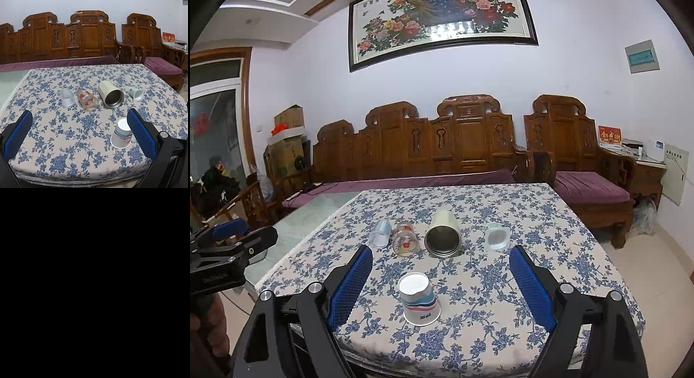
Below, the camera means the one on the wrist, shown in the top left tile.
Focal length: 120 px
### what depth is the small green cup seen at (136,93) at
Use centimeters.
50.4

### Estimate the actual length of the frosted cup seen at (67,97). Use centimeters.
8.7

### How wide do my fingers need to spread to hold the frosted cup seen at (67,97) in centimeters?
5.8

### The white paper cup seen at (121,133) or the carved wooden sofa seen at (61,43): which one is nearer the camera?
white paper cup

